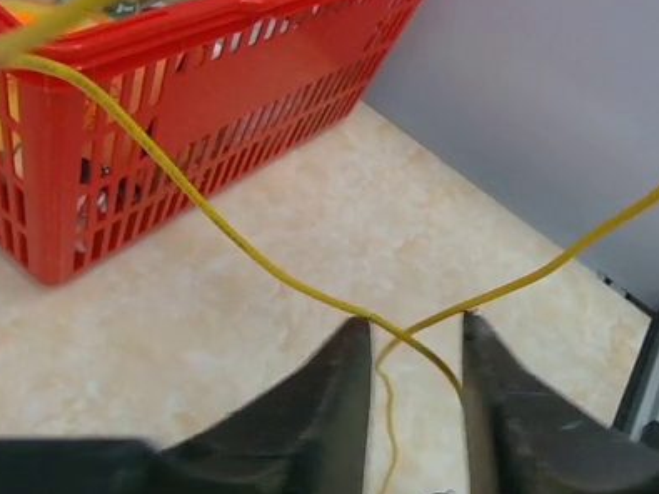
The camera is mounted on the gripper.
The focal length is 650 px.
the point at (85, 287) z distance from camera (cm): 50.4
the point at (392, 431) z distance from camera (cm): 50.3
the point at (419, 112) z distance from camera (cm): 81.0
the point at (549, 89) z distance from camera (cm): 69.8
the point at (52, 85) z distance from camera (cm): 30.5
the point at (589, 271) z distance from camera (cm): 71.2
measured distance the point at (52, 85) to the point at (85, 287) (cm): 23.0
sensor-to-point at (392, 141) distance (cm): 74.0
